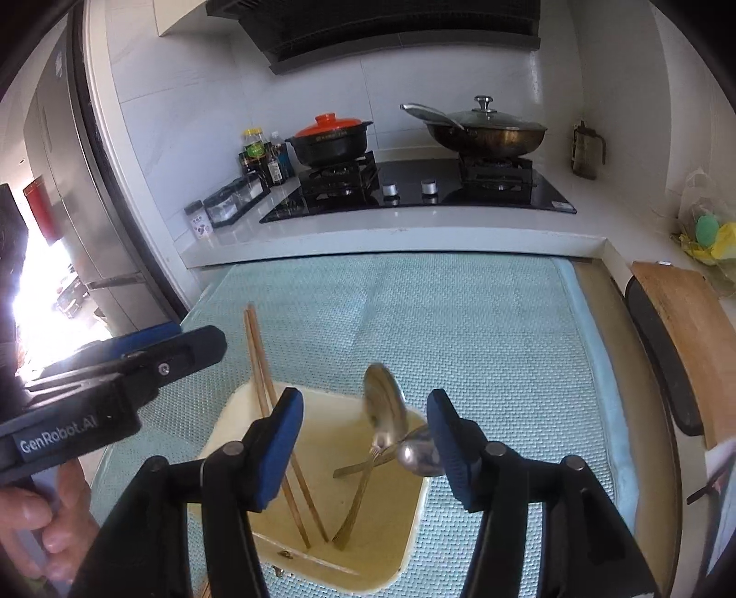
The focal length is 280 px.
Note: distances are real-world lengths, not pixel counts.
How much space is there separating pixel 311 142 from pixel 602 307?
73.4 cm

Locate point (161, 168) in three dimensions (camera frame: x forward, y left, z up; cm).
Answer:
(54.4, 55.5, 41.2)

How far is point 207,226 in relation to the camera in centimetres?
67.5

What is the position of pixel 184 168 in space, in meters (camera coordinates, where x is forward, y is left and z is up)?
(0.624, 0.530, 0.444)

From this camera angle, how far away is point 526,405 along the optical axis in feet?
0.900

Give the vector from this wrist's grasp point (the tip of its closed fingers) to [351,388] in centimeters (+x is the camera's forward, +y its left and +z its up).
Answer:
(21.6, 1.6, -5.1)

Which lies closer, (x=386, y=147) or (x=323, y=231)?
(x=323, y=231)

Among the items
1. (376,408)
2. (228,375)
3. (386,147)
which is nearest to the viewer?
(376,408)

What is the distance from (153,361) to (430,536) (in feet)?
0.860

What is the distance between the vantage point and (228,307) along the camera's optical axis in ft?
1.709

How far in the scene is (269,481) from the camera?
68mm

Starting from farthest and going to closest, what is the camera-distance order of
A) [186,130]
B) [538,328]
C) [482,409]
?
1. [186,130]
2. [538,328]
3. [482,409]

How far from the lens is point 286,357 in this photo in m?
0.401

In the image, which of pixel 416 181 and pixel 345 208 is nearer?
pixel 345 208

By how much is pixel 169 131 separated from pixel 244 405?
82.6 cm

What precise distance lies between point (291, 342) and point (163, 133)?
72.3cm

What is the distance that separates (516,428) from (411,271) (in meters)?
0.311

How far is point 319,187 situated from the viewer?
707 millimetres

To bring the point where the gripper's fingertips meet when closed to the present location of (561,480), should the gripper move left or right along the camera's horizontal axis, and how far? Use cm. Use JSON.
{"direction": "right", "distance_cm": 5.5}

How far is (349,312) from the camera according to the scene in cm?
44.3

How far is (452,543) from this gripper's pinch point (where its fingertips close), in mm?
200

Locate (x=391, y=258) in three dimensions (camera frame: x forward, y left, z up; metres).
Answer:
(0.518, -0.051, 0.112)

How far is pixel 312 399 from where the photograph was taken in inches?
8.00

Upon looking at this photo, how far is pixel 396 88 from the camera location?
2.336ft

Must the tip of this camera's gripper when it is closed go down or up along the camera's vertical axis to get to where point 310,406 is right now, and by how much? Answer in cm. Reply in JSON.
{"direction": "down", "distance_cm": 3.1}

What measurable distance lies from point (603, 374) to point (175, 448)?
1.959 feet

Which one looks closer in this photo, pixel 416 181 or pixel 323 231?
pixel 323 231
